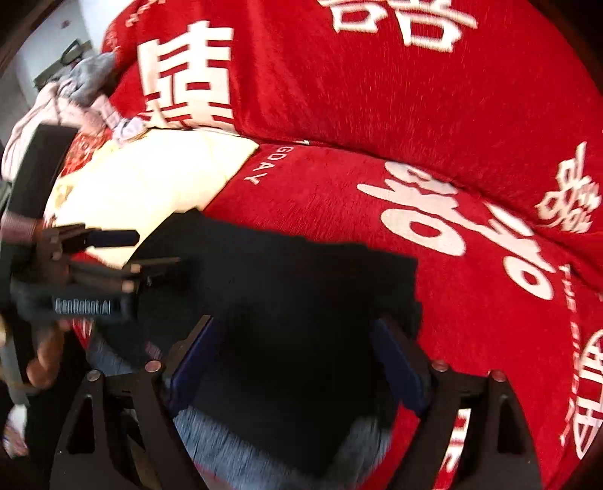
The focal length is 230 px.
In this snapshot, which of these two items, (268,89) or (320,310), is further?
(268,89)

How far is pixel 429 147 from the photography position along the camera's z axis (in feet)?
0.93

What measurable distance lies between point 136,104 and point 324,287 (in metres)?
0.70

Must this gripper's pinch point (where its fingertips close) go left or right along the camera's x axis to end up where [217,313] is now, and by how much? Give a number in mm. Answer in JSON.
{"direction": "left", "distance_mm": 57}

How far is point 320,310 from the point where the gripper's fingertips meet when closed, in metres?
0.02

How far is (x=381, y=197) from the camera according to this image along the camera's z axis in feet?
0.98

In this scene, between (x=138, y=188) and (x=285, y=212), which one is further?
(x=138, y=188)

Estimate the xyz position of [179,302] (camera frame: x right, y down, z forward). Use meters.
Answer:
(-0.091, 0.036, 0.165)

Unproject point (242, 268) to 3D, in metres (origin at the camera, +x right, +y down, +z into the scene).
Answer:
(-0.039, 0.009, 0.168)

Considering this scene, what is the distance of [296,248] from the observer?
0.17 metres

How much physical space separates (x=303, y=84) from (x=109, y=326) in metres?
0.41

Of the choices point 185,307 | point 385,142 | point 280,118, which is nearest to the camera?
point 185,307

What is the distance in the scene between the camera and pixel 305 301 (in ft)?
0.49

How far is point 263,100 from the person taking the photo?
1.193 ft

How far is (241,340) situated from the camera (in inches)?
5.68

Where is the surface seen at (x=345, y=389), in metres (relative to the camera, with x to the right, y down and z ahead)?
(0.029, 0.078, 0.119)

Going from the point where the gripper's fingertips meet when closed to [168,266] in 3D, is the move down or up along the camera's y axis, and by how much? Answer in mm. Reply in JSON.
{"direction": "up", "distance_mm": 30}

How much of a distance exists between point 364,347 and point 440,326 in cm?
11.6

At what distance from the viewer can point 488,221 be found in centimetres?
26.6

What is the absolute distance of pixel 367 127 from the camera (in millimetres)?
313

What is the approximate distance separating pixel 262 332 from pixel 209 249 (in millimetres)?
85

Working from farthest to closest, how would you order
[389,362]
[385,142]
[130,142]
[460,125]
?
[130,142]
[385,142]
[460,125]
[389,362]

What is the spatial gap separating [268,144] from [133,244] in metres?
0.33

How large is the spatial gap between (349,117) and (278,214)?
200mm

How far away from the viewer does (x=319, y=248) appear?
0.17 meters

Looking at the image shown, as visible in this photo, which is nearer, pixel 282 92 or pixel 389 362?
pixel 389 362

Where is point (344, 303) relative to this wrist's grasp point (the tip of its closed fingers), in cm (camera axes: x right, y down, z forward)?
(2.9, -0.7, 1.2)
